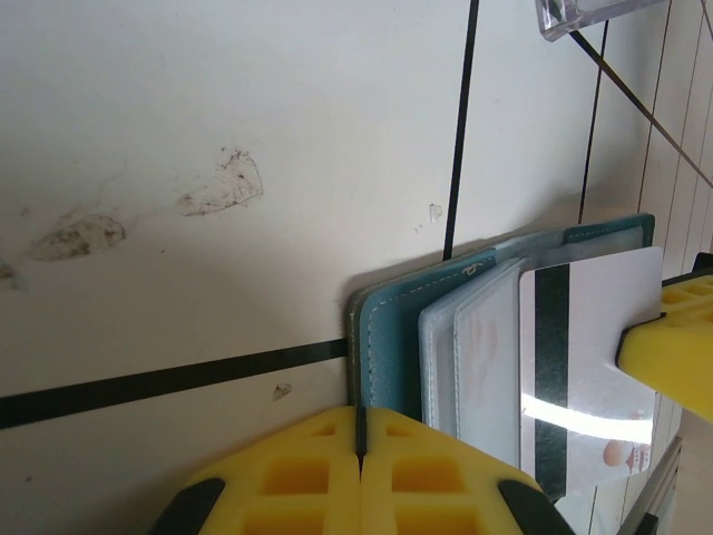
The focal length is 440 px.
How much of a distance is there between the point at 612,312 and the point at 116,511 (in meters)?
0.143

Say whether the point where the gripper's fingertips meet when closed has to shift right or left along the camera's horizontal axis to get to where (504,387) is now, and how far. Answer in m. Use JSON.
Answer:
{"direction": "right", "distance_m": 0.041}

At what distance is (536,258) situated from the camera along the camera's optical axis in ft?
0.442

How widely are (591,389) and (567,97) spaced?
0.103 m

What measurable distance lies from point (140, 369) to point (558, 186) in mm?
154

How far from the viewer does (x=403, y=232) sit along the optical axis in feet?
0.333

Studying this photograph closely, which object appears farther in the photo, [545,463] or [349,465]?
[545,463]

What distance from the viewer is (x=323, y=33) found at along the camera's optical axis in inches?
3.06

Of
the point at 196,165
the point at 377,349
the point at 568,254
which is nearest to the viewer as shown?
the point at 196,165

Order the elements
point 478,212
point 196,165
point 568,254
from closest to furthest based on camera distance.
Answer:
point 196,165
point 478,212
point 568,254

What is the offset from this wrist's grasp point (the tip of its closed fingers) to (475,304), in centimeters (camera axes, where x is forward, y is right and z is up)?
(1.5, 2.8, 2.6)

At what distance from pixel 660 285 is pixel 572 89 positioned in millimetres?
76

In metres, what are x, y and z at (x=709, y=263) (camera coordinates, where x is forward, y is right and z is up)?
(0.199, 0.162, 0.003)

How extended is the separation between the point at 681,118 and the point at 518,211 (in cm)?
26.0

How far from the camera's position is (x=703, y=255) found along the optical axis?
0.201m

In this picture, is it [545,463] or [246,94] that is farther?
[545,463]

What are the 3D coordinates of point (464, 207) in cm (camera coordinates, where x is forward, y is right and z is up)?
(11.8, 2.9, 1.7)

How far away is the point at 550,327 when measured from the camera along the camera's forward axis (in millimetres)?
133

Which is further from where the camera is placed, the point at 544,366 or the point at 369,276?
the point at 544,366

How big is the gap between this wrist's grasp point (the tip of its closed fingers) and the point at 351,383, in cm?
1.0

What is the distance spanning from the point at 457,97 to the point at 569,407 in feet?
0.338

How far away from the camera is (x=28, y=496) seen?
5.5 cm

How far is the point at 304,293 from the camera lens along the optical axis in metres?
0.083

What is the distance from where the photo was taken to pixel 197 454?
71mm

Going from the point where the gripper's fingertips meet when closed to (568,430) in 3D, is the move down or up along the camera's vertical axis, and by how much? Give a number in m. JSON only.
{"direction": "down", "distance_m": 0.018}

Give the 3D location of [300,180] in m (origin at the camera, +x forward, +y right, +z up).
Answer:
(0.078, -0.010, 0.016)

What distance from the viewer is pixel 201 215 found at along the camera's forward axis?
0.066 m
